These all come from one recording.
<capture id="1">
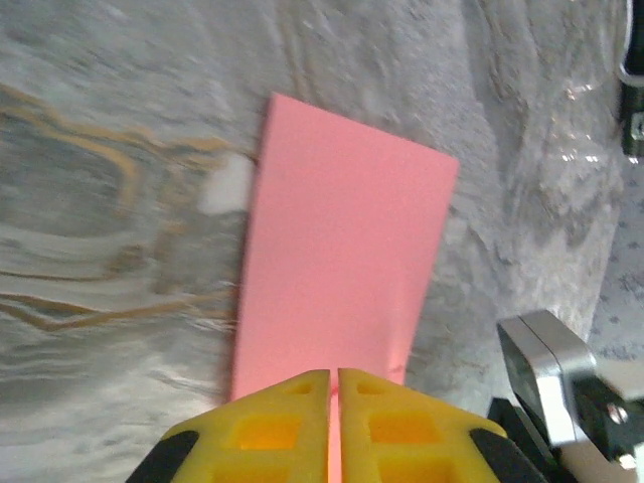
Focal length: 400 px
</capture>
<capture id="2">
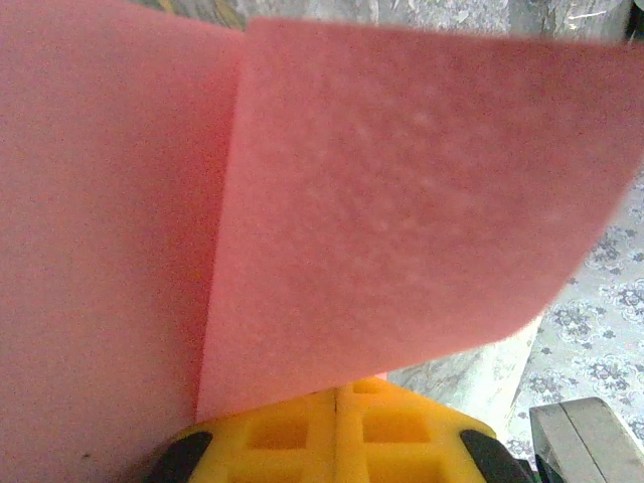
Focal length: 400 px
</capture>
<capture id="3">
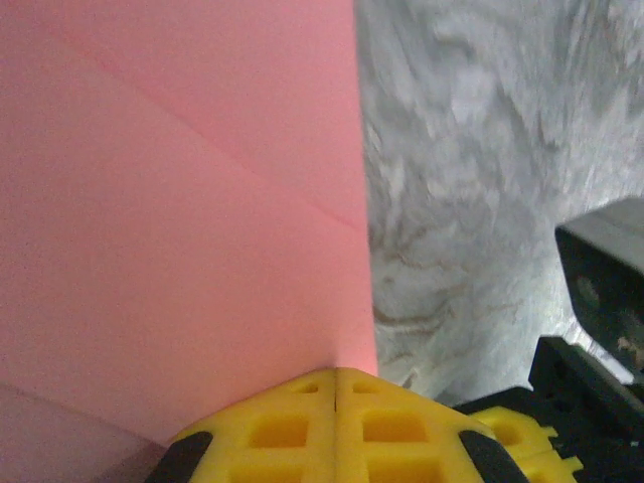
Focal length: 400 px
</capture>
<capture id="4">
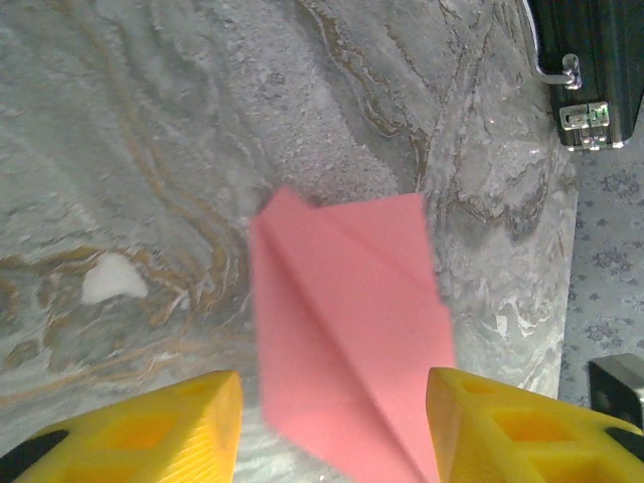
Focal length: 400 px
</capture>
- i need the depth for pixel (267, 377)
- The camera is 19.1 cm from pixel (267, 377).
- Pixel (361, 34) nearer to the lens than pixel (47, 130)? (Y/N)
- N
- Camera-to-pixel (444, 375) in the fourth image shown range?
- 8.3 cm.
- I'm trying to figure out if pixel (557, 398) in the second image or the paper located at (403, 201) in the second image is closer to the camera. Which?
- That's the paper located at (403, 201) in the second image.
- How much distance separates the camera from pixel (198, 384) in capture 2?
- Estimated at 6.3 cm.
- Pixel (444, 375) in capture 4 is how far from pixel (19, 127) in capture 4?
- It's about 13.7 cm.
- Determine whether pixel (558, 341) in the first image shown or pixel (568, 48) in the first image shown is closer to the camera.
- Pixel (558, 341) in the first image shown is closer.
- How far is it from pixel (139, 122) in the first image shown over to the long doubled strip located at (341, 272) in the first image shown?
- Approximately 8.6 cm.
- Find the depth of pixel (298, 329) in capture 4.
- Estimated at 19.2 cm.
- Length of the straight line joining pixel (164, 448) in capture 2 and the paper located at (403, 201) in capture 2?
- Around 5.3 cm, point to point.
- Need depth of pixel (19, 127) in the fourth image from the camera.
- 11.7 cm.
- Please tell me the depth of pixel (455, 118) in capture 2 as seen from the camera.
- Maybe 3.6 cm.
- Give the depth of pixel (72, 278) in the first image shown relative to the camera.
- 8.6 cm, roughly.
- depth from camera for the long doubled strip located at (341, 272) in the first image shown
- 14.9 cm.
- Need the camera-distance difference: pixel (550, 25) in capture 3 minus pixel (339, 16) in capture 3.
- Pixel (550, 25) in capture 3 sits 6.4 cm further back.
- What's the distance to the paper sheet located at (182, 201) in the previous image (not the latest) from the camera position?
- About 5.5 cm from the camera.
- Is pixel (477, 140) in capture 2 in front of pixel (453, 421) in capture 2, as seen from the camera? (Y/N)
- Y
